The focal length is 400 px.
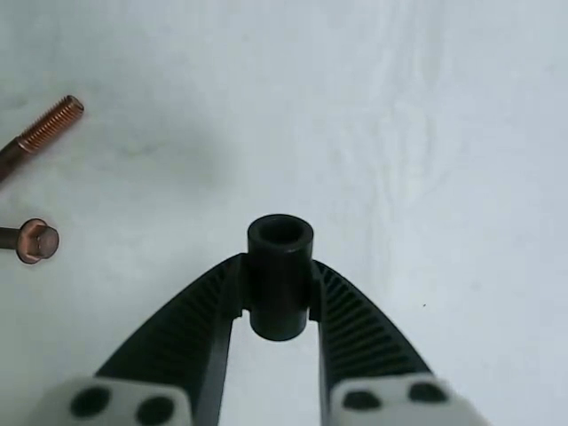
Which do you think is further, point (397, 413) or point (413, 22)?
point (413, 22)

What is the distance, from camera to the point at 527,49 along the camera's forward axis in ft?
0.562

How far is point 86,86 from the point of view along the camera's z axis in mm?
175

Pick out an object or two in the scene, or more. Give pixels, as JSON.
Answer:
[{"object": "black sleeve", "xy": [280, 240]}]

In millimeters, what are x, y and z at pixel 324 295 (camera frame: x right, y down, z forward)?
(9, 23, 113)

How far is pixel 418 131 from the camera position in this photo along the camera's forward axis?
17.9 centimetres

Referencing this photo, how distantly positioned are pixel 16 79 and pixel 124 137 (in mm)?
52

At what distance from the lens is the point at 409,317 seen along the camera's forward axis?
199 mm

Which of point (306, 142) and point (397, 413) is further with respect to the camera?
point (306, 142)

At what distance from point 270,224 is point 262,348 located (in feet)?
0.323

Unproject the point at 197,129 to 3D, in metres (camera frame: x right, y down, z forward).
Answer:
(-0.043, -0.038, 0.179)

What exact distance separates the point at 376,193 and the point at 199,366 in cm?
12.4

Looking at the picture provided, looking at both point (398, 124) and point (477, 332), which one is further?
point (477, 332)

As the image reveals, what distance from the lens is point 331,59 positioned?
0.172 meters

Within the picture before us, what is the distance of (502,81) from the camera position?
0.571 feet

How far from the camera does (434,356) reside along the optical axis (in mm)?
204

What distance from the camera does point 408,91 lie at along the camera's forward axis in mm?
175

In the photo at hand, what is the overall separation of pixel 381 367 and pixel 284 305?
0.157ft
